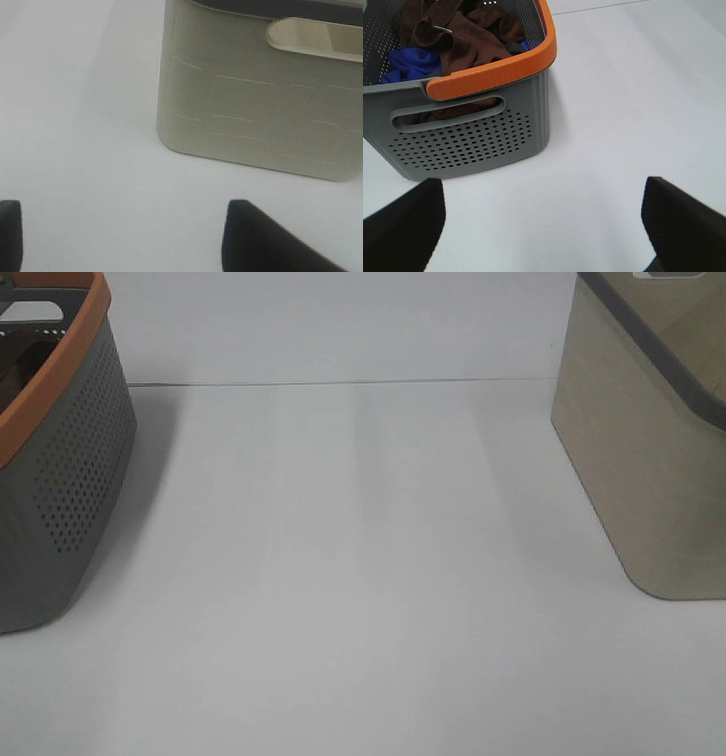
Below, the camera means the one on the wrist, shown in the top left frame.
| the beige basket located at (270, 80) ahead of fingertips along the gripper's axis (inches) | 7.4 |
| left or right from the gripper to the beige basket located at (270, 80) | right |
